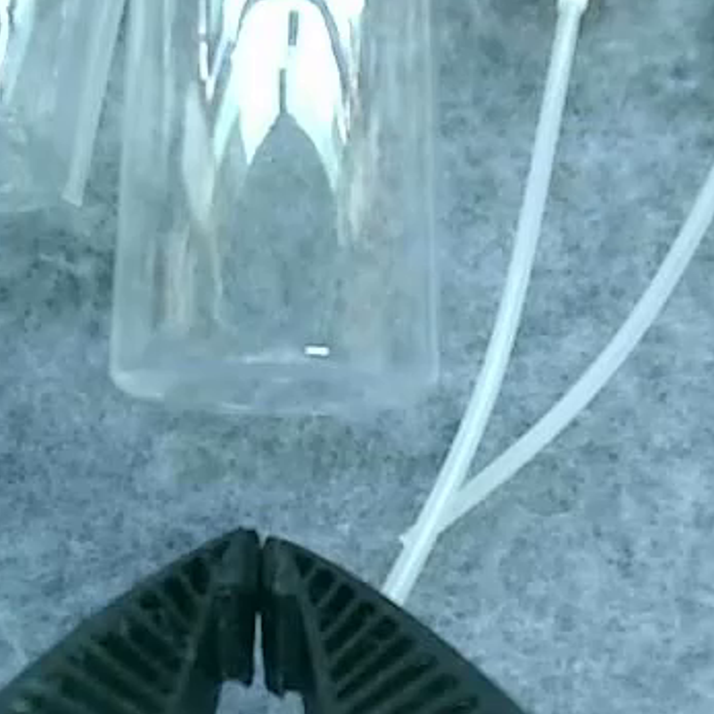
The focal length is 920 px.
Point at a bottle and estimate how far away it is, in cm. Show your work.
Location: (278, 260)
Edges: (124, 152), (431, 152)
Size in the image = 431 - 124 = 307 px
Real size: about 4.8 cm
Depth = focal length * real size / size in the image = 920 * 4.8 / 307 = 14.4 cm
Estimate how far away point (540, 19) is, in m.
0.148
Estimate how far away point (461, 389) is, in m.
0.139
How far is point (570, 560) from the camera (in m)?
0.135
